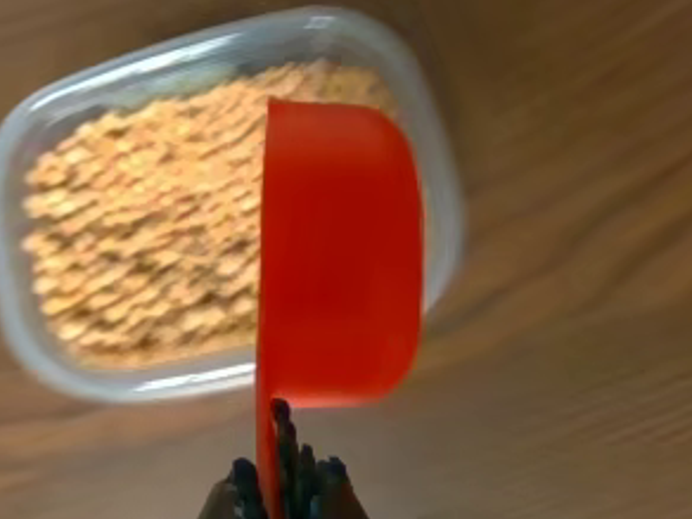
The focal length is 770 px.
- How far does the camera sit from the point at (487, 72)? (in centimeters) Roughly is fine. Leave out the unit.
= 33
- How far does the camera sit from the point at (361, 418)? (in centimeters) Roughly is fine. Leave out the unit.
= 32
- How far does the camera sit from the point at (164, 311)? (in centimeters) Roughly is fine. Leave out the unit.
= 27
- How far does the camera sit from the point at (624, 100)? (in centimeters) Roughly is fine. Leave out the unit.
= 33
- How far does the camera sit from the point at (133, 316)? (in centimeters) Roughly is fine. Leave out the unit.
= 27
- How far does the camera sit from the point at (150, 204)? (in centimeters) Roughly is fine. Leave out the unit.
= 28
